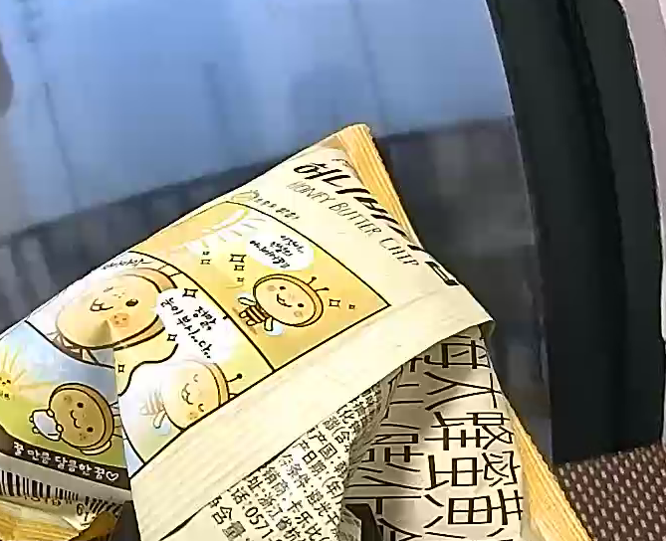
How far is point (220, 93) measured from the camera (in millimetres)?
640

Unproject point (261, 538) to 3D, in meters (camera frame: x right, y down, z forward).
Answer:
(-0.010, 0.041, 0.087)

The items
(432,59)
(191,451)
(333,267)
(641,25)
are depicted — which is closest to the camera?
(191,451)

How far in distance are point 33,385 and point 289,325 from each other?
0.156 feet

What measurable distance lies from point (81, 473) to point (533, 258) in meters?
0.626

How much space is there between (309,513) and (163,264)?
2.10 inches

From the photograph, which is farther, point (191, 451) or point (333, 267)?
point (333, 267)

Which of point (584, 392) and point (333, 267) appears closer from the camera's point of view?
point (333, 267)

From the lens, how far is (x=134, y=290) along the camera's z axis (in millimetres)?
107

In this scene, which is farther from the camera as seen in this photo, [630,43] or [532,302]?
[532,302]

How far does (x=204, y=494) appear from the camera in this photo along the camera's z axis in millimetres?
89

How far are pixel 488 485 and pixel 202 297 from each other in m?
0.064

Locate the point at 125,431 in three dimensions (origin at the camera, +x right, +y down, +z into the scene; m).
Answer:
(-0.034, 0.026, 0.094)

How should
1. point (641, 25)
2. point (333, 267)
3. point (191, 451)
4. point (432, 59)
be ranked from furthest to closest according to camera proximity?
point (432, 59), point (641, 25), point (333, 267), point (191, 451)

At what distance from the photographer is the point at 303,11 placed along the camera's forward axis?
0.617 meters

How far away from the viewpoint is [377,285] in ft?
0.374

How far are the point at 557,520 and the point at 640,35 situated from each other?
21.29 inches

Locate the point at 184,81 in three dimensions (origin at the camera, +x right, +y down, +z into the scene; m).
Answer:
(-0.155, -0.211, 0.637)

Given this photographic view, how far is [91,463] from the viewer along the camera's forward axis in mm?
100

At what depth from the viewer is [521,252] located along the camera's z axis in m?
0.660

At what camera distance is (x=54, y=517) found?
100mm

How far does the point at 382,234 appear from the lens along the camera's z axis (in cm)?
12.5

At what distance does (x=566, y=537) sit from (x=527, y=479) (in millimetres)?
15
